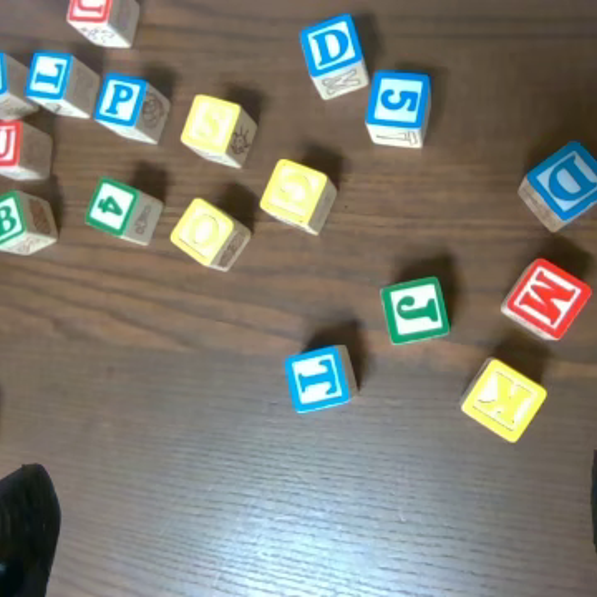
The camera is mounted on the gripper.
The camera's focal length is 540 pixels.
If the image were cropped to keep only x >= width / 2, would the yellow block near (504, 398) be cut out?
no
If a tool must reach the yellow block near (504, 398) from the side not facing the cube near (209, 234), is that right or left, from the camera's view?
right
